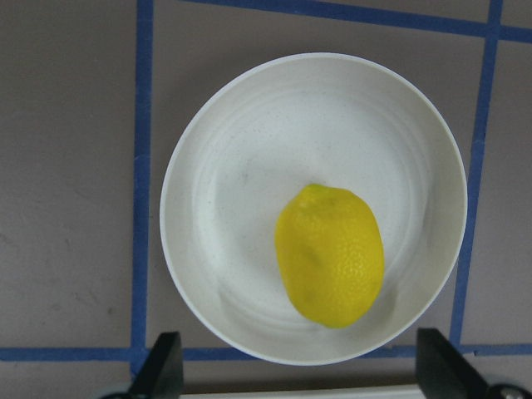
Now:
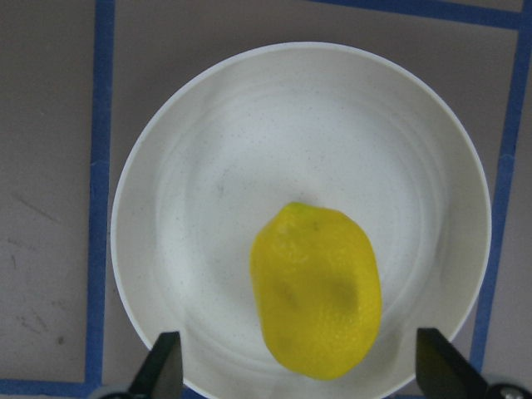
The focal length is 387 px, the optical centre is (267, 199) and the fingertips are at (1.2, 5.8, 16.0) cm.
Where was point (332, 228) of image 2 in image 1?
[345, 202]
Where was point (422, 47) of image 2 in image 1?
[409, 54]
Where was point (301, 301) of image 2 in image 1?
[323, 260]
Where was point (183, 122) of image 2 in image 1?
[215, 121]
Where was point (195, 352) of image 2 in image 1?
[228, 314]
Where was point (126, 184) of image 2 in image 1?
[172, 174]
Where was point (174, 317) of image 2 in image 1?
[209, 286]
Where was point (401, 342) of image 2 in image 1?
[397, 298]
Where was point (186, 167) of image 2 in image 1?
[216, 158]
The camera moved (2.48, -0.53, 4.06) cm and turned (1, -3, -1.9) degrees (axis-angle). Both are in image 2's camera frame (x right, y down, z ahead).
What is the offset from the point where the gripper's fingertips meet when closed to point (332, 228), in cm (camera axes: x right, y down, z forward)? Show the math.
In image 1: (345, 202)
Lens distortion: small
Without the rotation = (345, 202) rotated by (-1, 3, 1.9) degrees = (366, 212)
Disparity in x = 366 − 332 = 34 px
Pixels from centre = 366 − 267 = 99 px
Depth = (focal length × move right − pixels from centre × move ahead) / disparity = (387 × 2.48 − 99 × 4.06) / 34 = (959.76 − 401.94) / 34 = 557.82 / 34 = 16.4 cm
Right of the camera = (x − centre x) × depth / focal length = (332 − 267) × 16.4 / 387 = 2.8 cm
Down from the camera = (y − centre y) × depth / focal length = (228 − 199) × 16.4 / 387 = 1.2 cm
From the fingertips = (right, down, depth) − fingertips = (2.8, 1.2, 16.4) − (1.2, 5.8, 16.0) = (1.6, -4.6, 0.4) cm
Is that point where the fingertips would close? no
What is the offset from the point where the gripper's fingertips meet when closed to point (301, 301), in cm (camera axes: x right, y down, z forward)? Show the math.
In image 1: (323, 260)
Lens distortion: small
Without the rotation = (323, 260) rotated by (-1, 3, 1.9) degrees = (342, 270)
Disparity in x = 342 − 301 = 41 px
Pixels from centre = 342 − 267 = 75 px
Depth = (focal length × move right − pixels from centre × move ahead) / disparity = (387 × 2.48 − 75 × 4.06) / 41 = (959.76 − 304.5) / 41 = 655.26 / 41 = 16.0 cm
Right of the camera = (x − centre x) × depth / focal length = (301 − 267) × 16.0 / 387 = 1.4 cm
Down from the camera = (y − centre y) × depth / focal length = (301 − 199) × 16.0 / 387 = 4.2 cm
From the fingertips = (right, down, depth) − fingertips = (1.4, 4.2, 16.0) − (1.2, 5.8, 16.0) = (0.2, -1.6, 0.0) cm
Is that point where the fingertips would close? maybe
